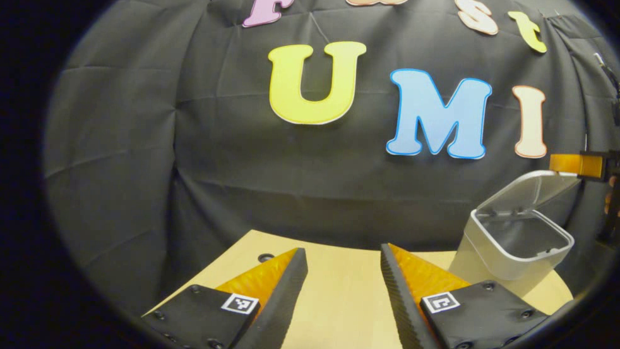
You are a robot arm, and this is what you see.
Query: Please tell me the depth of the pale wooden tabletop seen at x=343, y=281 as seen from the camera.
Result: The estimated depth of the pale wooden tabletop seen at x=343, y=281 from the camera is 536 mm.
Query: Compute the depth of point x=314, y=251 in camera coordinates.
Result: The depth of point x=314, y=251 is 696 mm.
Query: How far back from the lens is point x=423, y=126?
Result: Point x=423, y=126 appears at a camera distance of 602 mm.
Query: Which is further into the scene, point x=305, y=303 or point x=370, y=263?
Result: Between point x=305, y=303 and point x=370, y=263, the object deeper in the scene is point x=370, y=263.
